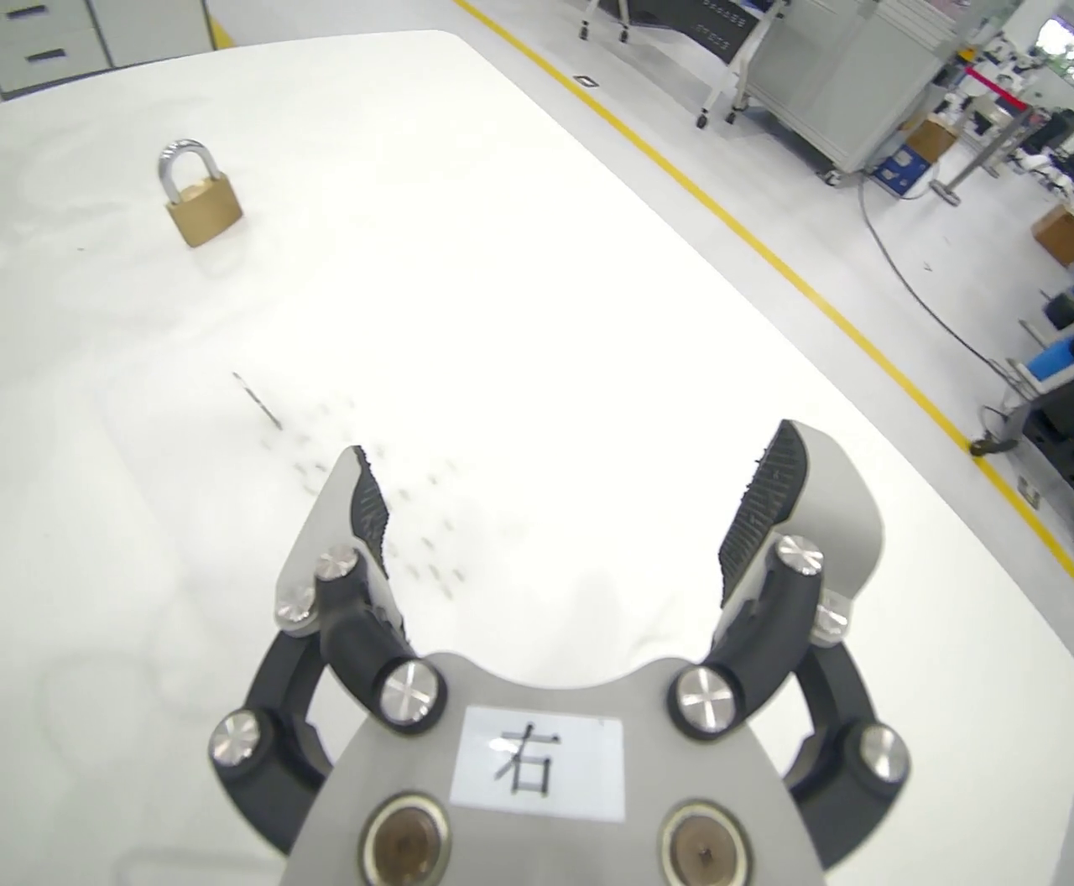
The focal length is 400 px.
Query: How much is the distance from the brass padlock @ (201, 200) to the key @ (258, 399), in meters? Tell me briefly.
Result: The distance separating the brass padlock @ (201, 200) and the key @ (258, 399) is roughly 0.149 meters.
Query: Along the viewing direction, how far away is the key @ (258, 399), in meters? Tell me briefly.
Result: From where the picture was taken, the key @ (258, 399) is about 0.224 meters away.
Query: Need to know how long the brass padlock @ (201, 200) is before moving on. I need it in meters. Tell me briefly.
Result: The length of the brass padlock @ (201, 200) is about 0.059 meters.
